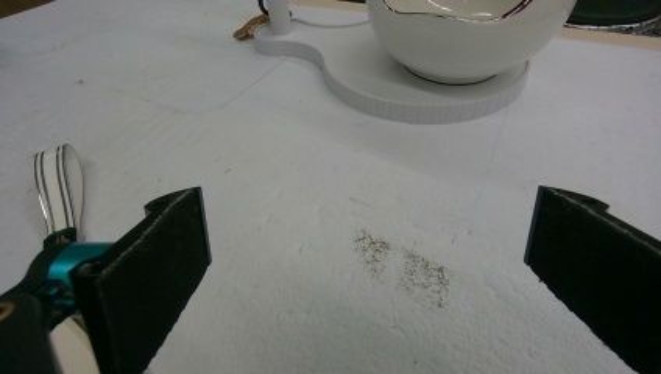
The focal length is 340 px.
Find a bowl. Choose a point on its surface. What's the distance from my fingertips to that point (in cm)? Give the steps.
Where the fingertips would meet: at (357, 206), depth ≈ 11.2 cm
Bowl: at (457, 41), depth ≈ 20.3 cm
Forward = object depth - fingertip depth = 20.3 - 11.2 = 9.1 cm
Right of the fingertips ≈ 6.8 cm
Down from the fingertips ≈ -9.4 cm
Straight-line distance = √(forward² + right² + down²) = √(9.1² + 6.8² + (-9.4)²) = 14.7 cm
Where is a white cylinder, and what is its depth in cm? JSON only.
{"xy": [278, 17], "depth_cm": 32.7}
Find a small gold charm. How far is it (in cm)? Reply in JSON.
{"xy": [243, 33], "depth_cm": 36.4}
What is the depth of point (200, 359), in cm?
14.1
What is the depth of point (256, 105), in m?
0.27
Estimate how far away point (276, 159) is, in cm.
22.5
